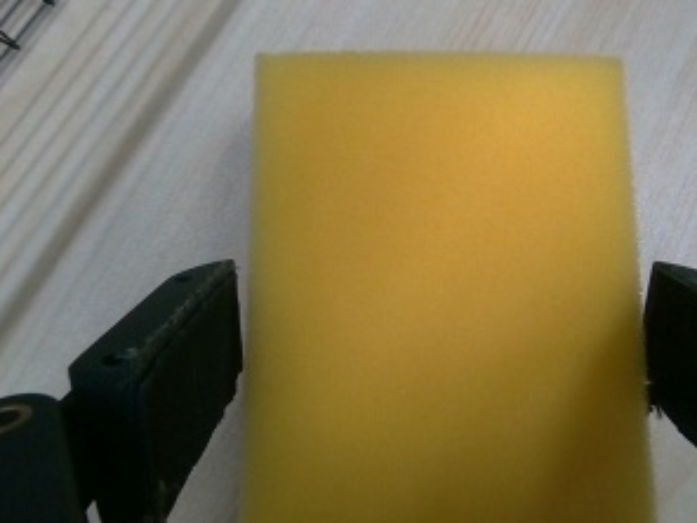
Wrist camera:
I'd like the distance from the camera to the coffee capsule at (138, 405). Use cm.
not found
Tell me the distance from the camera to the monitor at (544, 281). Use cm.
no monitor visible
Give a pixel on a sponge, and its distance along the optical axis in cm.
(443, 265), 9.1 centimetres
